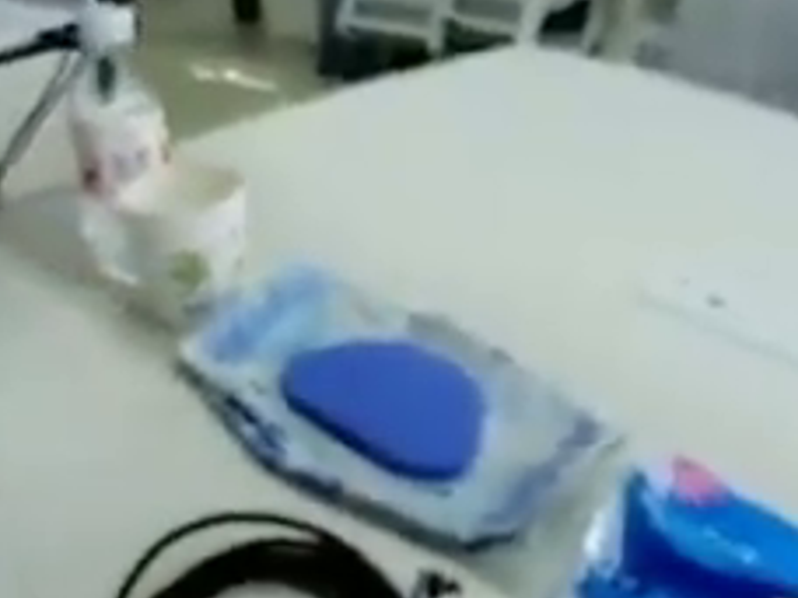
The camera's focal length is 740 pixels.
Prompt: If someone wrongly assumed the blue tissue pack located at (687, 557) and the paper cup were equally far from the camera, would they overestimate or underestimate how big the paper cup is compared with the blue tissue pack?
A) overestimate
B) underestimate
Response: B

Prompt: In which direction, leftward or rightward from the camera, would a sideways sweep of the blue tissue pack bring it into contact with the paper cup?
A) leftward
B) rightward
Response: A

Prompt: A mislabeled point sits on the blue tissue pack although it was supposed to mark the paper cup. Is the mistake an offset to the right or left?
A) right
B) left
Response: A

